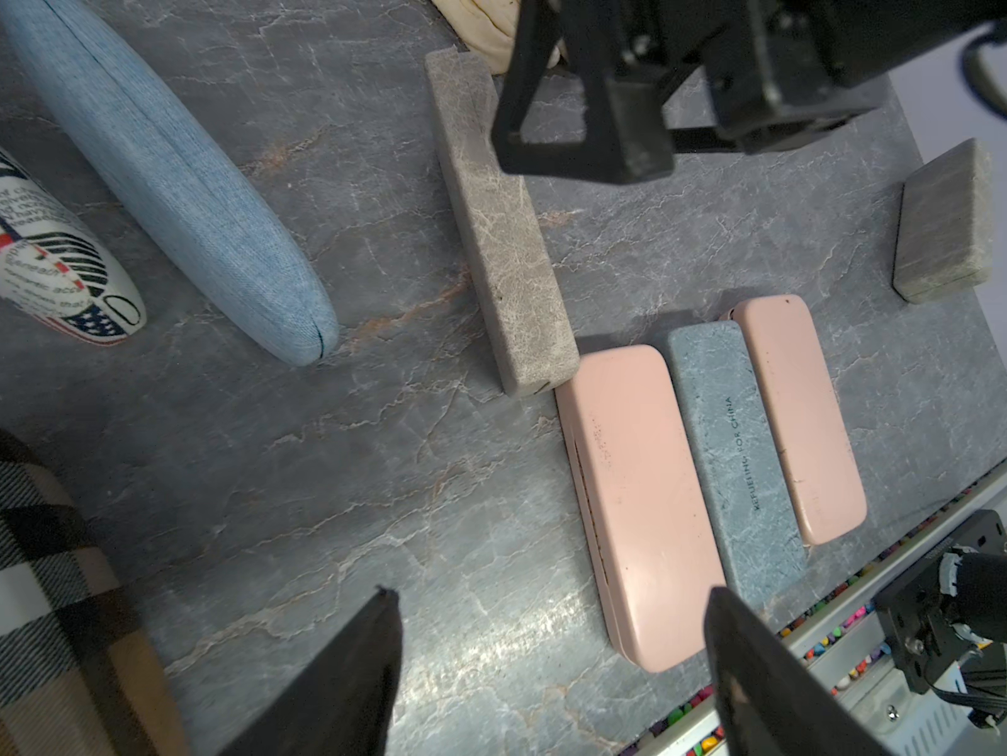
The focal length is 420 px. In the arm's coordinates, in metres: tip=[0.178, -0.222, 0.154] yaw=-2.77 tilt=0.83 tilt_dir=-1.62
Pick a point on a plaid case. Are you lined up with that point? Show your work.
Plaid case: pixel (50, 681)
Going straight down, the gripper lands at: (434, 548)
Error right in the picture ≈ -0.115 m
Error up in the picture ≈ -0.023 m
Picture right, in the arm's axes = (cos(yaw), sin(yaw)) = (cos(-2.77), sin(-2.77)) = (-0.932, -0.363)
Picture up, in the arm's axes = (-sin(yaw), cos(yaw)) = (0.363, -0.932)
Move = error right * picture right + error up * picture up = -0.115 * (-0.932, -0.363) + (-0.023) * (0.363, -0.932) = (0.099, 0.063) m
New position = tip + move = (0.178, -0.222) + (0.099, 0.063) = (0.277, -0.159) m
Length of the move = sqrt(0.099^2 + 0.063^2) = 0.117 m
Lined up (within 0.02 m)? 0.117 >= 0.02, so no
